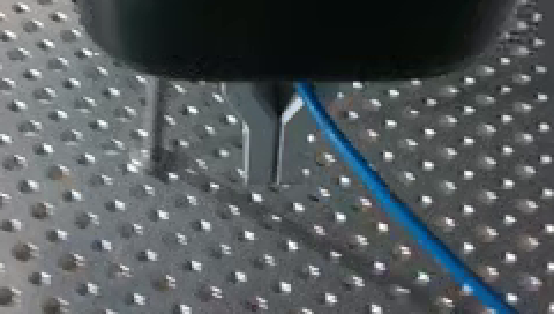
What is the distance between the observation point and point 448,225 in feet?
1.12

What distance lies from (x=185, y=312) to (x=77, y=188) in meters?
0.07

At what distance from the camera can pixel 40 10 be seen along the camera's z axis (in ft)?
1.18

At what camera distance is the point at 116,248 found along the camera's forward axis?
30.1 cm

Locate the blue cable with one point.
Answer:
(416, 238)

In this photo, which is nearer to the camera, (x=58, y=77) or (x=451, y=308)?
(x=451, y=308)

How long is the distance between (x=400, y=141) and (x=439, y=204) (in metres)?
0.04

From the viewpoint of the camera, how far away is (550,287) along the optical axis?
33.1cm

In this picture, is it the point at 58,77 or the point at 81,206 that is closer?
the point at 81,206

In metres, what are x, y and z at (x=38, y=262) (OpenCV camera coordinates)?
(-0.101, 0.044, 0.291)

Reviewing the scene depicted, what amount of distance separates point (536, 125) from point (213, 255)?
0.614 feet

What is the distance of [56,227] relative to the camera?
30.0 centimetres

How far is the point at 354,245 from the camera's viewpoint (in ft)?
1.07

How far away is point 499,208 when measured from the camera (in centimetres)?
34.9

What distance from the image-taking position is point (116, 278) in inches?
11.65

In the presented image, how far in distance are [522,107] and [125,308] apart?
233 millimetres

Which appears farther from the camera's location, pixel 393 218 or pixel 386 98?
pixel 386 98

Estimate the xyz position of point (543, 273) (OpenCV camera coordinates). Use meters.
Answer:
(0.121, 0.053, 0.334)
